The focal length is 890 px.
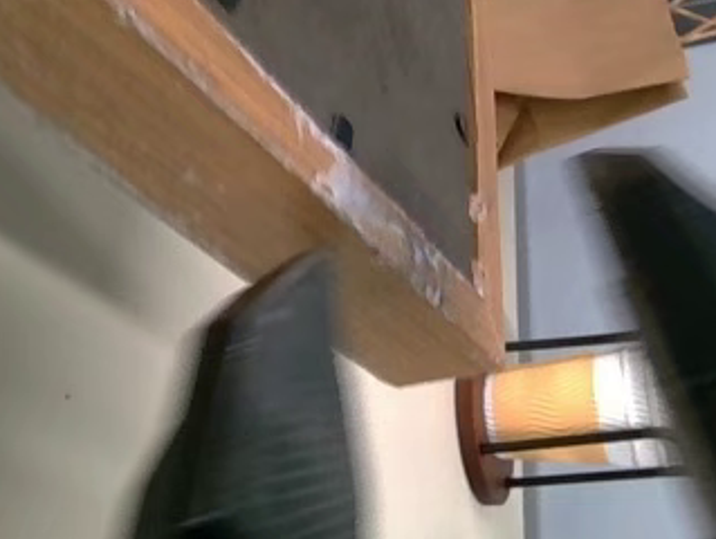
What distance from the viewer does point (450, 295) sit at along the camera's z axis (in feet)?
0.51

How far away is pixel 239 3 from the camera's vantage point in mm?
120

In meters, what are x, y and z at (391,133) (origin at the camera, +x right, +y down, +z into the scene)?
(0.006, -0.025, 0.161)

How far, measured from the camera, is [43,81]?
101 mm

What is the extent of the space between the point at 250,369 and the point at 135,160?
3.8 cm

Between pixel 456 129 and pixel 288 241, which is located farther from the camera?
pixel 456 129

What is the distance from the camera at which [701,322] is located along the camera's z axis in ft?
0.26

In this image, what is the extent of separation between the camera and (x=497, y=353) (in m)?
0.17

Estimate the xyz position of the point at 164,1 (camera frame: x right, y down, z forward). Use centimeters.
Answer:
(-2.3, -3.1, 10.1)

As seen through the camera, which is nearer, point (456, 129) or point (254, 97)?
point (254, 97)

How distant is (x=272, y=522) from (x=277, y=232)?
0.05m

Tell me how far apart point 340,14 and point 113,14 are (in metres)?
0.07

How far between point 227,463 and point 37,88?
0.05 meters

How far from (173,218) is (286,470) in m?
0.05

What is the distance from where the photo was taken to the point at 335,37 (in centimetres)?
15.0

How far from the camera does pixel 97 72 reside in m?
0.10

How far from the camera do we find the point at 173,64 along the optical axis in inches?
3.91

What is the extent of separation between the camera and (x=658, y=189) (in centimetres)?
9.2

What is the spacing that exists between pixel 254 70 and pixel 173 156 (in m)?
0.02

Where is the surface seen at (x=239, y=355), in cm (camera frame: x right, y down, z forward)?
(-1.2, 0.9, 9.2)
